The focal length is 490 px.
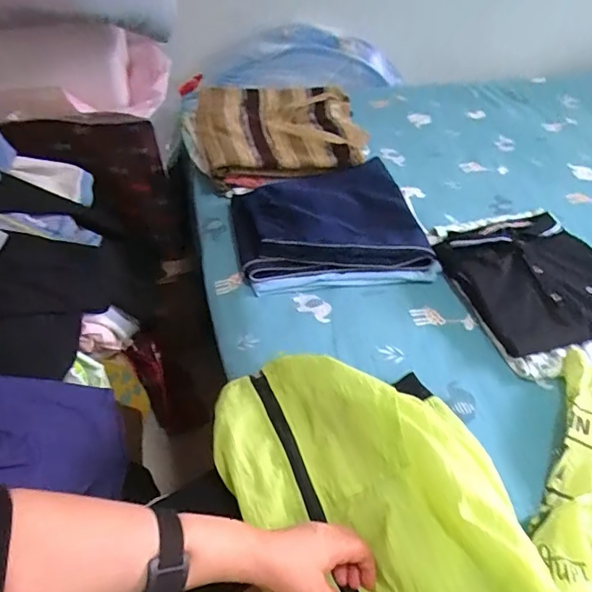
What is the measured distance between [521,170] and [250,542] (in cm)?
88.7

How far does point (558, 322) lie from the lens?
2.281ft

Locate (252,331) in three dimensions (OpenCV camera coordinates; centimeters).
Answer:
(-6.1, 5.1, 69.5)

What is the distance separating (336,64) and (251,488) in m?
0.971

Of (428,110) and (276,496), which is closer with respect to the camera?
(276,496)

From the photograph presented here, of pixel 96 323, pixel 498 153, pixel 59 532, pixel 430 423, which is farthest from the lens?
pixel 498 153

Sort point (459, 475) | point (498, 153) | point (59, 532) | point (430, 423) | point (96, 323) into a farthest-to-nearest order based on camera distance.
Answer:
point (498, 153) > point (96, 323) > point (430, 423) > point (459, 475) > point (59, 532)

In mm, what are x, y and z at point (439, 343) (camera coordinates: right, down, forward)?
(205, 68, 695)

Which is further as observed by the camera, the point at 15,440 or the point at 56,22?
the point at 56,22

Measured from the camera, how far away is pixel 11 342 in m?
0.610

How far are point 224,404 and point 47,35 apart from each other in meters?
0.539

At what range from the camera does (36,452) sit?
0.566 meters

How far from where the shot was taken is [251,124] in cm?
90.0

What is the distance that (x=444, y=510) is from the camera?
1.534 feet

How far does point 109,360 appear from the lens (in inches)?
30.21

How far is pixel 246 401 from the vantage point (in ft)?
1.947

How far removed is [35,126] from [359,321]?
0.615m

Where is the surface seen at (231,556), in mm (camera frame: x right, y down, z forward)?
(-53, 216, 404)

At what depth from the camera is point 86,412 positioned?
2.050ft

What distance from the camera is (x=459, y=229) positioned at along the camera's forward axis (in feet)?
2.717

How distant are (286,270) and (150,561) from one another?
0.463 meters

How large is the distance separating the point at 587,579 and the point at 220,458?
37.0cm

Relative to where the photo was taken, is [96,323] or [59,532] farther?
[96,323]
